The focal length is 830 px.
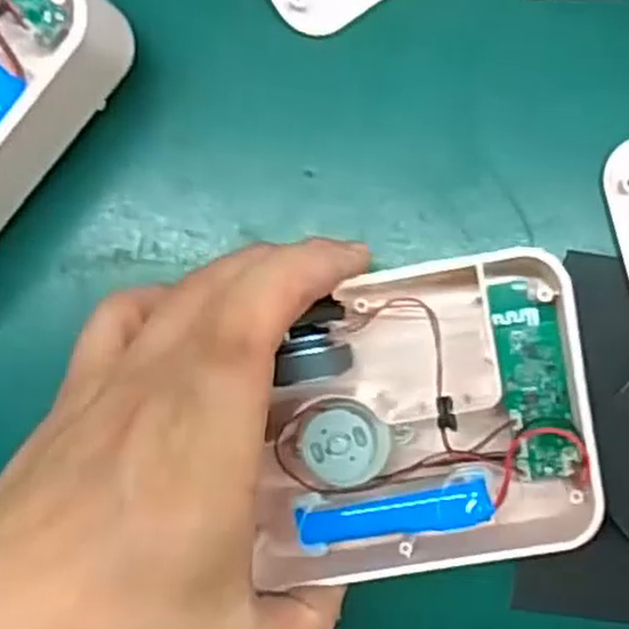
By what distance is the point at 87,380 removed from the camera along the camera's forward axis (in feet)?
0.855

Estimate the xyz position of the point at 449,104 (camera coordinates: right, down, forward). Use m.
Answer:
(0.051, -0.077, 0.318)

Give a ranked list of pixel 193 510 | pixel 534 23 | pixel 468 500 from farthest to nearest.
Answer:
pixel 534 23
pixel 468 500
pixel 193 510

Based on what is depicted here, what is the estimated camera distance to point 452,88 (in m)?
0.318

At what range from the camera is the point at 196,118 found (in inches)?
12.60

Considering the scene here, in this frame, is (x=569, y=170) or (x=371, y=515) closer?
(x=371, y=515)

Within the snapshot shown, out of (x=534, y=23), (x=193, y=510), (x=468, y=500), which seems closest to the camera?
(x=193, y=510)

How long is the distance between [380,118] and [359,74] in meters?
0.017

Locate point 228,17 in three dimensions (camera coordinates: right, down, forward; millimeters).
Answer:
(-28, -102, 316)

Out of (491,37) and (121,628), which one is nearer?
(121,628)

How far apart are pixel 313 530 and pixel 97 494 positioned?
8.7 centimetres

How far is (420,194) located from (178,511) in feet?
0.515

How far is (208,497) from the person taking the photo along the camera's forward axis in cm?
22.1

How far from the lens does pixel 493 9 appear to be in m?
0.315

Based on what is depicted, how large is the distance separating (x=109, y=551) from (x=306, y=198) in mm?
155

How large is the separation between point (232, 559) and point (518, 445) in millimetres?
109

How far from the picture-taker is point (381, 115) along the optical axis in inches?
12.58

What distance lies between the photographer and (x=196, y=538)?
221mm

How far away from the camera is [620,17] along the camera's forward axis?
31.1 cm

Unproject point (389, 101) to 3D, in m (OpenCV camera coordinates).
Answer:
(0.029, -0.077, 0.319)

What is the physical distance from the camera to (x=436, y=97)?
31.9cm

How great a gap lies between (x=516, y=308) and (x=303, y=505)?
101 mm
